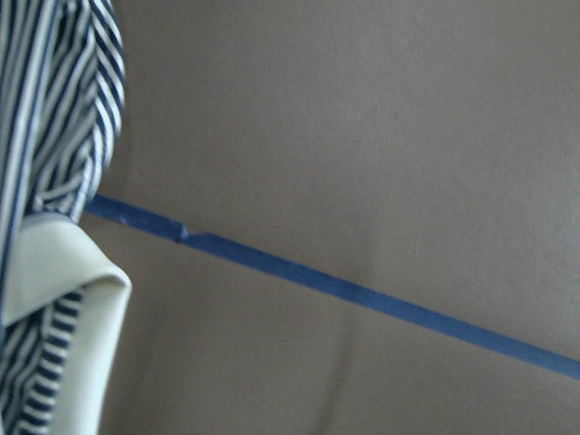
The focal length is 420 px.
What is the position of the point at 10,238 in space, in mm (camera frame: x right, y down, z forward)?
(-121, 10, 180)

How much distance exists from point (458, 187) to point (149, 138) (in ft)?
0.558

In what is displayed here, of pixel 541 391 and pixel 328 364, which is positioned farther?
pixel 541 391

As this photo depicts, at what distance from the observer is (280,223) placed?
21.4 centimetres

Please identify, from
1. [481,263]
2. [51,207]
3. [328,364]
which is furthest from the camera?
[481,263]

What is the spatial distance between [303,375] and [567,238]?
0.591 feet

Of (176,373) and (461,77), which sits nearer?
(176,373)

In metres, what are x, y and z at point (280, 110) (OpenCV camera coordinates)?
(-0.006, -0.055, 0.218)

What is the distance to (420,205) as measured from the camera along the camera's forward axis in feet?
0.767

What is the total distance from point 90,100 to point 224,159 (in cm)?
6.7

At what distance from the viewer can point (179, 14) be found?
0.694ft

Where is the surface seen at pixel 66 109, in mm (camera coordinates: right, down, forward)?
(-103, -49, 192)

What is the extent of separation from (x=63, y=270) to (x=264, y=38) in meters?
0.149

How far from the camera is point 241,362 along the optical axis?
0.682 ft

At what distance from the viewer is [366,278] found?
0.733 ft

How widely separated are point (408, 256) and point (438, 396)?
78mm

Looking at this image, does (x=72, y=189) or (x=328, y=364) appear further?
(x=328, y=364)

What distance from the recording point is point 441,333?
23.1cm

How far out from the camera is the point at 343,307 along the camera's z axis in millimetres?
220

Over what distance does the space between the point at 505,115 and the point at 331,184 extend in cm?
11.9

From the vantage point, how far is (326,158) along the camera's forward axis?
0.729ft

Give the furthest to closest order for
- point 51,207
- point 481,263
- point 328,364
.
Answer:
point 481,263 > point 328,364 > point 51,207

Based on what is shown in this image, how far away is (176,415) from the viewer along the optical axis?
0.200 meters
